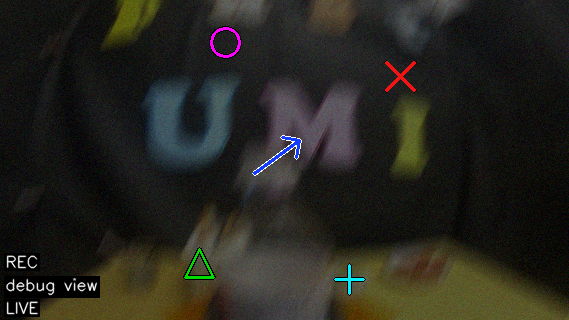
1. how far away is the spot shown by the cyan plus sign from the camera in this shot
Around 55.1 centimetres.
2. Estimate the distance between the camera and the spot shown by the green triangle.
Around 43.4 centimetres.
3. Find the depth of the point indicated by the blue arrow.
Around 84.0 centimetres.
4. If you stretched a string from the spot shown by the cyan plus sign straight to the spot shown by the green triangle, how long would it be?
Around 36.1 centimetres.
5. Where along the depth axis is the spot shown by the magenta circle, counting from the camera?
Around 82.3 centimetres.
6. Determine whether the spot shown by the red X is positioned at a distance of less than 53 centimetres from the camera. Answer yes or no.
No.
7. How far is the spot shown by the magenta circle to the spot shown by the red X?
Around 69.8 centimetres.
